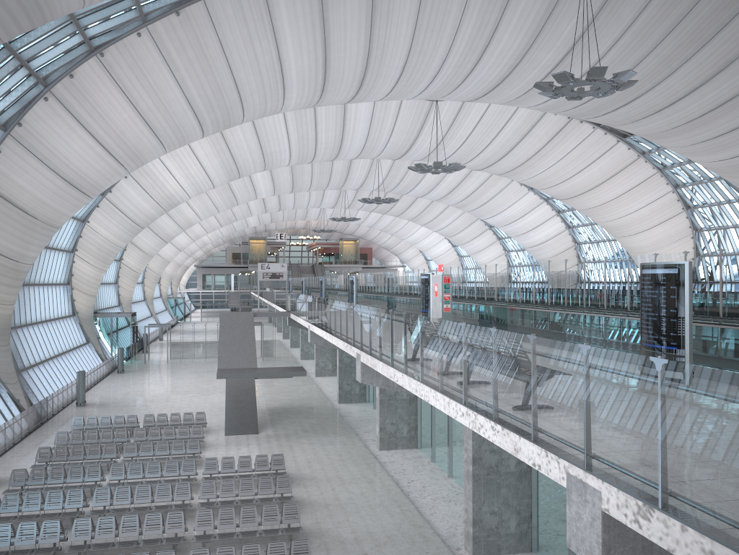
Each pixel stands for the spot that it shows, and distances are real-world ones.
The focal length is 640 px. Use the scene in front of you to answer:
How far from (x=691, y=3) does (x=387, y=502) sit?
25.0 m

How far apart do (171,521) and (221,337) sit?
1433cm

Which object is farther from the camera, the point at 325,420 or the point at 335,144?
the point at 335,144

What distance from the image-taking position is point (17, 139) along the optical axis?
82.0 ft

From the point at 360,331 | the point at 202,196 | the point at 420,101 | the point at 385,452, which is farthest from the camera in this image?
the point at 202,196

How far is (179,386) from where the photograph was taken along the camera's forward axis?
40389 mm

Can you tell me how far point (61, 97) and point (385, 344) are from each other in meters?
19.2

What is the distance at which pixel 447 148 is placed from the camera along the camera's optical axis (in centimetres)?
5083

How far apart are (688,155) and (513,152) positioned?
13591 mm

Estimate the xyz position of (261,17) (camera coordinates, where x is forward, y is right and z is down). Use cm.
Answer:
(2559, -431, -1038)

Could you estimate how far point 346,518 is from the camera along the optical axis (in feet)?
58.4

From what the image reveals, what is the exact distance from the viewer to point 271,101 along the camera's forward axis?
1228 inches

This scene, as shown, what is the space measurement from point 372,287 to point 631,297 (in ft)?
92.4

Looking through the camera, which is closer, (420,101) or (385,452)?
(385,452)

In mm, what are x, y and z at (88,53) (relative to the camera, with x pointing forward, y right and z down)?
(23780, -10444, -8299)

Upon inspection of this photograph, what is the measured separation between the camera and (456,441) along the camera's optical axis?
21238 mm

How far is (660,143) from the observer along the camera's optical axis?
134 ft

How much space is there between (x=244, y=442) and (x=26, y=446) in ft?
28.3

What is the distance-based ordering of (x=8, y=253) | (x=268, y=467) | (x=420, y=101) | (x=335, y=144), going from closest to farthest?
(x=268, y=467) < (x=8, y=253) < (x=420, y=101) < (x=335, y=144)

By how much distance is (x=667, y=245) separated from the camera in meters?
54.8

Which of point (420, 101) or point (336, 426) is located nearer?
point (336, 426)

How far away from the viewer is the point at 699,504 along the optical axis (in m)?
4.07

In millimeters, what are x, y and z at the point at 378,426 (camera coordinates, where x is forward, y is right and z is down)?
(25418, 358, 5890)
